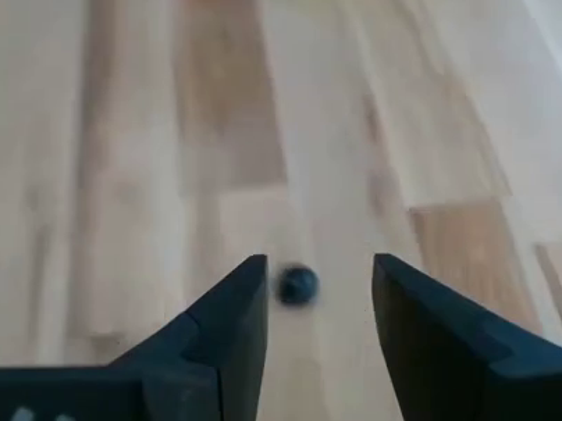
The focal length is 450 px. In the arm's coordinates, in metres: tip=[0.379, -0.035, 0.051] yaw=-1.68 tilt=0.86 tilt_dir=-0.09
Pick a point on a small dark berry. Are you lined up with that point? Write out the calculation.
Small dark berry: at (296, 285)
Where the gripper would land if it went straight down: (316, 329)
Error right in the picture ≈ -0.006 m
Error up in the picture ≈ 0.012 m
Picture right, in the arm's axes = (cos(yaw), sin(yaw)) = (cos(-1.68), sin(-1.68)) = (-0.109, -0.994)
Picture up, in the arm's axes = (-sin(yaw), cos(yaw)) = (0.994, -0.109)
Move = error right × picture right + error up × picture up = -0.006 × (-0.109, -0.994) + 0.012 × (0.994, -0.109) = (0.013, 0.005) m
New position = tip + move = (0.379, -0.035) + (0.013, 0.005) = (0.392, -0.030) m
Distance to move = √(0.013² + 0.005²) = 0.014 m
Lined up (within 0.02 m)? 0.014 < 0.02, so yes
